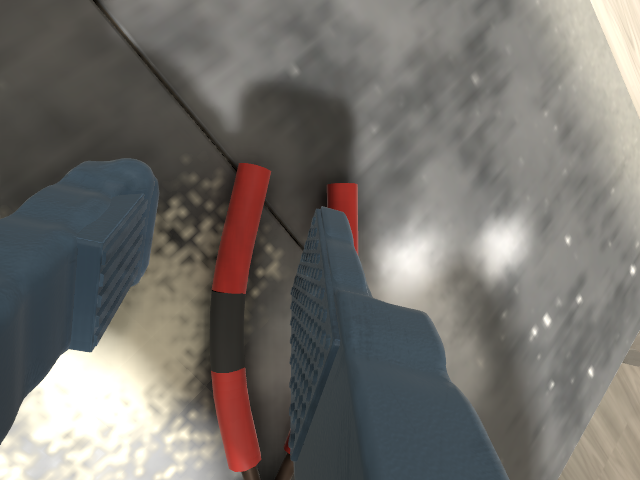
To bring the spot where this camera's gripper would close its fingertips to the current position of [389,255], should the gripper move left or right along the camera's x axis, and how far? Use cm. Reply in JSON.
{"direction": "right", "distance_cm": 3.8}

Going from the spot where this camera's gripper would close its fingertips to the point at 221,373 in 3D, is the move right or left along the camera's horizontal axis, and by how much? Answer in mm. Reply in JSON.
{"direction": "left", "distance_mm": 29}

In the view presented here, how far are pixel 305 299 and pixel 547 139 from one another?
8.18 inches

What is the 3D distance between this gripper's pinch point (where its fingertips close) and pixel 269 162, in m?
0.048

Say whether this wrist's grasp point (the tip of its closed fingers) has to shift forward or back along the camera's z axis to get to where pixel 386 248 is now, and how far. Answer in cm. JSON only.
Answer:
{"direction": "forward", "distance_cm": 5.9}

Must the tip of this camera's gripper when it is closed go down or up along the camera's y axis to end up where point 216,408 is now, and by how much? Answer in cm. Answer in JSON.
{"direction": "down", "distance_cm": 5.8}

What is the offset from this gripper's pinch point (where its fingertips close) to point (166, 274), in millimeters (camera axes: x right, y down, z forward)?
(-48, 9, 14)

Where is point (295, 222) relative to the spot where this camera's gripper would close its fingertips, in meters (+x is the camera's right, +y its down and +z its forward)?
(-0.004, -0.010, 0.037)

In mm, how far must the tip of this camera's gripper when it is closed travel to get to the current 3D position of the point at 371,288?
66

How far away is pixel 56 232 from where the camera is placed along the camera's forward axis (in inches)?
3.33

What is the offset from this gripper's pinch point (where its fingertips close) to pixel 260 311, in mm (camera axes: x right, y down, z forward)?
(-17, 25, 31)

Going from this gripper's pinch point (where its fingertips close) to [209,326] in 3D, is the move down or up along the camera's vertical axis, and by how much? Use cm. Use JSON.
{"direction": "down", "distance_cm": 2.9}

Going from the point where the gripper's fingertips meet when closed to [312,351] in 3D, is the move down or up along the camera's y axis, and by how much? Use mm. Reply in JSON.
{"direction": "down", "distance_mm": 19}

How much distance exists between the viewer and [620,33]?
31.09 inches

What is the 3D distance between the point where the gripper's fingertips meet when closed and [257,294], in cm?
4.0

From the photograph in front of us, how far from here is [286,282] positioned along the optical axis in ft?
0.593

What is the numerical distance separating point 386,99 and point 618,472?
0.953 meters

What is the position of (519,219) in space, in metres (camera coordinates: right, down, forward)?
(0.109, -0.011, 0.246)

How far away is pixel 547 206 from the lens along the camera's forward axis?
0.843 ft

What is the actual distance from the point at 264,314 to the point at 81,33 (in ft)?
0.377
